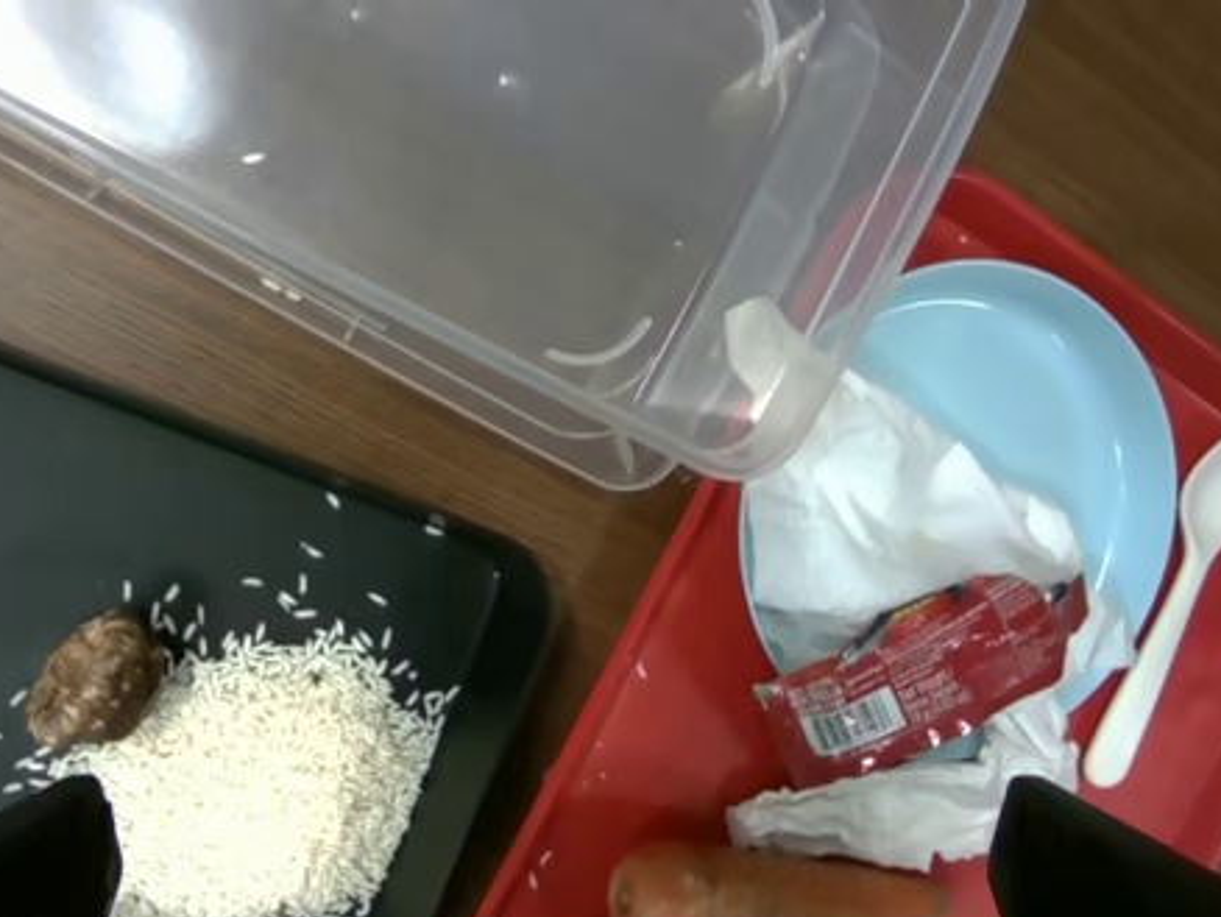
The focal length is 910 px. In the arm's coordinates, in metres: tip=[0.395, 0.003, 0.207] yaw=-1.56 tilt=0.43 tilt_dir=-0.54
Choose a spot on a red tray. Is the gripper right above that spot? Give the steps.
Red tray: at (667, 756)
Spot straight below the gripper: (409, 544)
Offset right in the picture ≈ 0.094 m
Offset up in the picture ≈ -0.082 m
Picture right, in the arm's axes = (cos(yaw), sin(yaw)) = (cos(-1.56), sin(-1.56)) = (0.011, -1.000)
Picture up, in the arm's axes = (-sin(yaw), cos(yaw)) = (1.000, 0.011)
Move = offset right × picture right + offset up × picture up = 0.094 × (0.011, -1.000) + (-0.082) × (1.000, 0.011) = (-0.081, -0.095) m
Goal = tip + move = (0.395, 0.003) + (-0.081, -0.095) = (0.314, -0.092) m
Length of the move = √((-0.081)² + (-0.095)²) = 0.125 m
Lined up (within 0.02 m)? 0.125 ≥ 0.02, so no
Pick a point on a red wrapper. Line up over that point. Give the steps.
Red wrapper: at (960, 653)
Spot straight below the gripper: (409, 544)
Offset right in the picture ≈ 0.182 m
Offset up in the picture ≈ -0.036 m
Picture right, in the arm's axes = (cos(yaw), sin(yaw)) = (cos(-1.56), sin(-1.56)) = (0.011, -1.000)
Picture up, in the arm's axes = (-sin(yaw), cos(yaw)) = (1.000, 0.011)
Move = offset right × picture right + offset up × picture up = 0.182 × (0.011, -1.000) + (-0.036) × (1.000, 0.011) = (-0.034, -0.182) m
Goal = tip + move = (0.395, 0.003) + (-0.034, -0.182) = (0.361, -0.179) m
Length of the move = √((-0.034)² + (-0.182)²) = 0.185 m
Lined up to begin with (within 0.02 m)? 0.185 ≥ 0.02, so no
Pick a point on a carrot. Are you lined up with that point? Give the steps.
Carrot: at (692, 893)
Spot straight below the gripper: (409, 544)
Offset right in the picture ≈ 0.092 m
Offset up in the picture ≈ -0.118 m
Picture right, in the arm's axes = (cos(yaw), sin(yaw)) = (cos(-1.56), sin(-1.56)) = (0.011, -1.000)
Picture up, in the arm's axes = (-sin(yaw), cos(yaw)) = (1.000, 0.011)
Move = offset right × picture right + offset up × picture up = 0.092 × (0.011, -1.000) + (-0.118) × (1.000, 0.011) = (-0.117, -0.093) m
Goal = tip + move = (0.395, 0.003) + (-0.117, -0.093) = (0.278, -0.090) m
Length of the move = √((-0.117)² + (-0.093)²) = 0.149 m
Lined up (within 0.02 m)? 0.149 ≥ 0.02, so no
